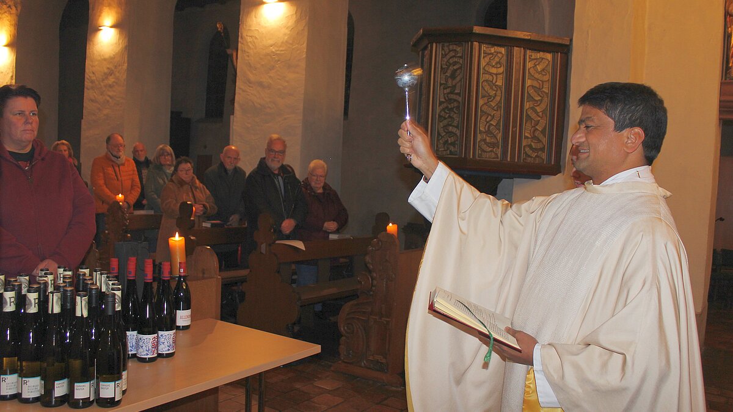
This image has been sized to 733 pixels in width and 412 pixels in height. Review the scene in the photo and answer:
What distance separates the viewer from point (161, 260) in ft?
16.6

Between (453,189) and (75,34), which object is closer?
(453,189)

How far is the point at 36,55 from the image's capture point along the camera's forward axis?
12492mm

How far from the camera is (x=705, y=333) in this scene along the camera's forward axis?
6258 millimetres

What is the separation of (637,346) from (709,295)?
8.19m

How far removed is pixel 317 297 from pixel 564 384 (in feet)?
10.8

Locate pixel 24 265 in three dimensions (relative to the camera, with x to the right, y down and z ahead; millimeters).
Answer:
(-1621, 283, 2770)

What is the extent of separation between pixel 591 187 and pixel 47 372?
6.04 ft

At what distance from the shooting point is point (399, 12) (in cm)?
1046

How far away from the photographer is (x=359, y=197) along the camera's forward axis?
10930 mm

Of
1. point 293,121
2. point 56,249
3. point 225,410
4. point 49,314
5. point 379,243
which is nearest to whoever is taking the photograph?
point 49,314

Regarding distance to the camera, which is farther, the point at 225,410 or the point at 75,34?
the point at 75,34

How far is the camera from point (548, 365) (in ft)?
5.58

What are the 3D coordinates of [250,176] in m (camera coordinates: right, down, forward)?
(-1.04, -0.26, 5.28)

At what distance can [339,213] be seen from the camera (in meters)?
5.82

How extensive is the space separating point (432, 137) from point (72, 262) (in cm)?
254

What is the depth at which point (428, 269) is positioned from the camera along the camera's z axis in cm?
219

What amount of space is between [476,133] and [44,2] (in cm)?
1165

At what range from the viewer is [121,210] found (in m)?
5.18

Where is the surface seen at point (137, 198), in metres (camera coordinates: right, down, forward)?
(-2.87, -0.09, 7.33)

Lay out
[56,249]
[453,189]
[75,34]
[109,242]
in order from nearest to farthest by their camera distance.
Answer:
[453,189], [56,249], [109,242], [75,34]

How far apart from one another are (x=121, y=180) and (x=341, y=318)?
3.34 m

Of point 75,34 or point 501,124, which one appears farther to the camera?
point 75,34
